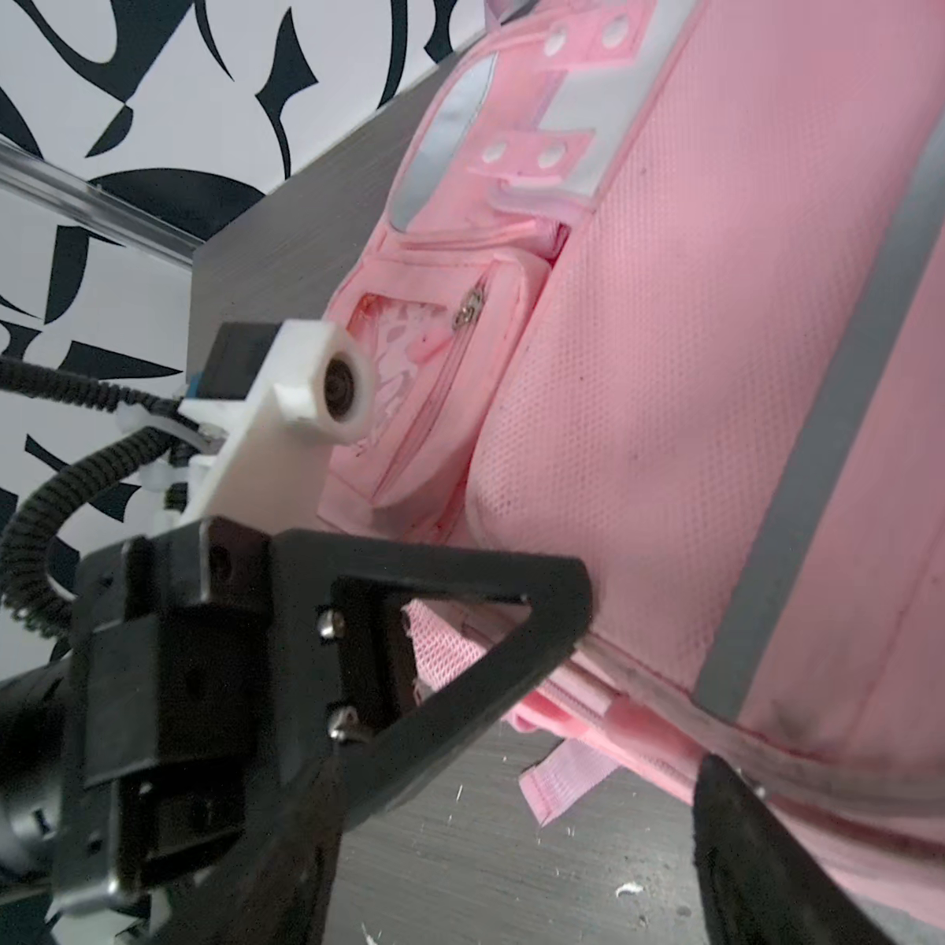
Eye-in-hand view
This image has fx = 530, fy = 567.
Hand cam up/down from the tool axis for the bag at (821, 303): Up
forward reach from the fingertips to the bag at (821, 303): 0.059 m
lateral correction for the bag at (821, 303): Right
